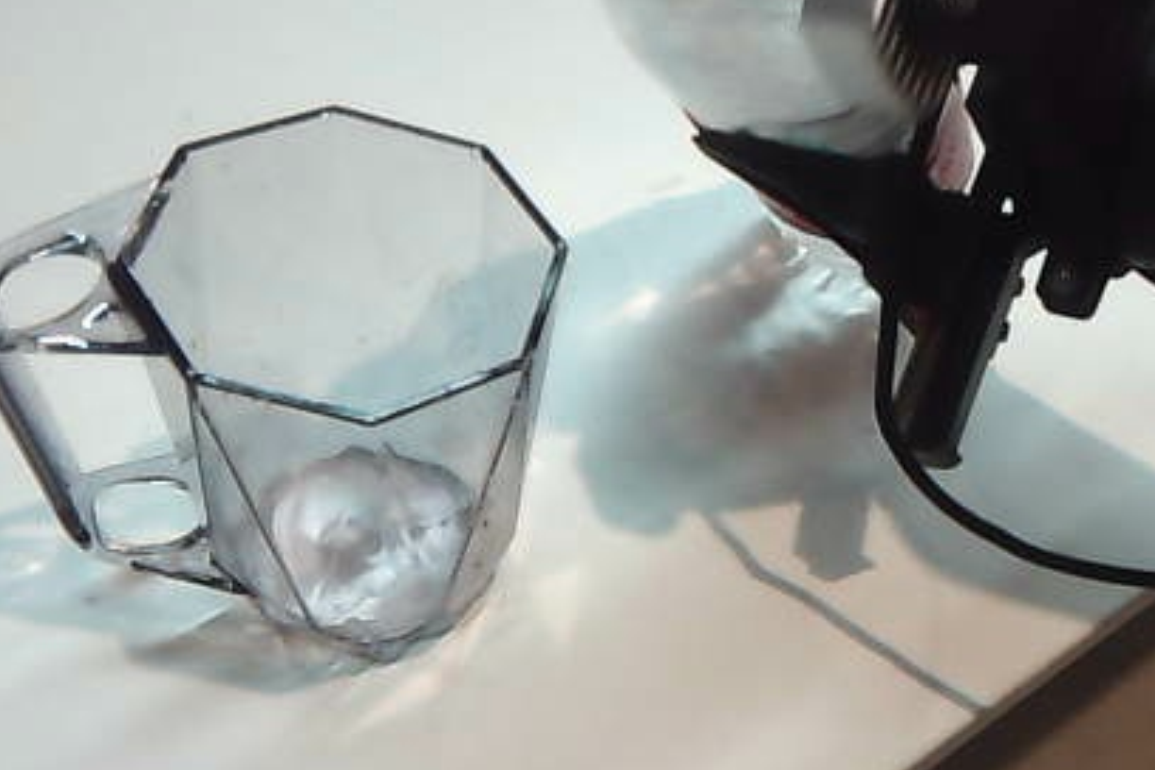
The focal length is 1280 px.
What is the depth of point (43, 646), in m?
0.293
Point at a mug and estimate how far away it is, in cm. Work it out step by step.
Location: (326, 287)
Edge pixels: (178, 576), (353, 112)
Span in pixels = √((353 − 178)² + (576 − 112)²) = 496 px
True span ≈ 11.1 cm
Distance from the camera = focal length × true span ÷ span in pixels = 1280 × 11.1 ÷ 496 = 28.6 cm
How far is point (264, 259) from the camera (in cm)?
26.8
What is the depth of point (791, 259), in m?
0.415
